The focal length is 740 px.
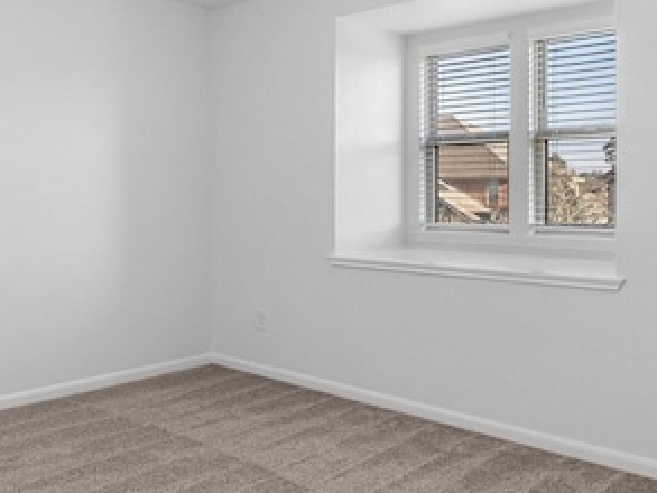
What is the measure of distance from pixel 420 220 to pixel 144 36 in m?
2.23

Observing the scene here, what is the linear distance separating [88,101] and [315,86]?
56.8 inches

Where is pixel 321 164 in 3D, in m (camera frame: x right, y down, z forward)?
(-0.06, -0.52, 4.76)

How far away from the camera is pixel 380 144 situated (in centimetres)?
506

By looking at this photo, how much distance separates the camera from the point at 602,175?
178 inches

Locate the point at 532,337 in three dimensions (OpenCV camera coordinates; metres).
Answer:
(0.96, 0.43, 3.98)

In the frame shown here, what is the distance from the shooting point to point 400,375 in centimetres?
447

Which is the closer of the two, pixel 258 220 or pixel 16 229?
pixel 16 229

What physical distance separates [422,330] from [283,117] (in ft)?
5.36

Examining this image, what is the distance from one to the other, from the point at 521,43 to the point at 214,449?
9.70 ft

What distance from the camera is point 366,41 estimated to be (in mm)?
4838

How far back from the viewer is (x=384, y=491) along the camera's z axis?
3291mm

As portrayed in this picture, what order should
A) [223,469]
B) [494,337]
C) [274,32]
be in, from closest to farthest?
[223,469] < [494,337] < [274,32]

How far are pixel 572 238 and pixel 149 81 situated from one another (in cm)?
276

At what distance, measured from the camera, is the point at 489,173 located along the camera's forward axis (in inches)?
193

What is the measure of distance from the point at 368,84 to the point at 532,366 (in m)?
2.01

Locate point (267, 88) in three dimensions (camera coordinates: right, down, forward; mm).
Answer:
(-418, -1068, 4985)

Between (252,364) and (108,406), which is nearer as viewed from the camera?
(108,406)

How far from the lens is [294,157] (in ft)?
16.0

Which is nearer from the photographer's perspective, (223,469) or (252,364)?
(223,469)

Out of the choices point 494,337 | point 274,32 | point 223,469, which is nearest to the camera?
point 223,469

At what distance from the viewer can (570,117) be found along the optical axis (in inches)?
180

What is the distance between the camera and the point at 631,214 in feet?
12.0
